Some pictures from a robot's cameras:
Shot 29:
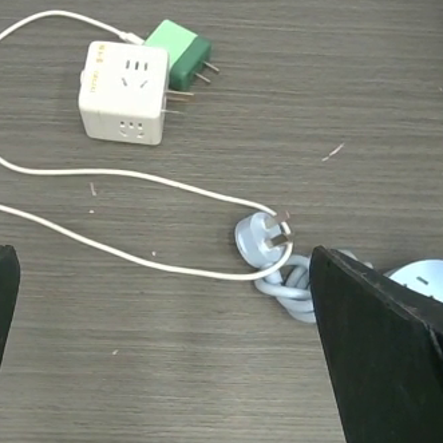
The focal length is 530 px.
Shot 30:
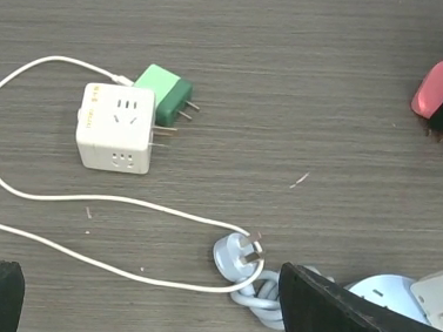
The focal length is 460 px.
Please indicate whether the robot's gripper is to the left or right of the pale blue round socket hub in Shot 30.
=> Left.
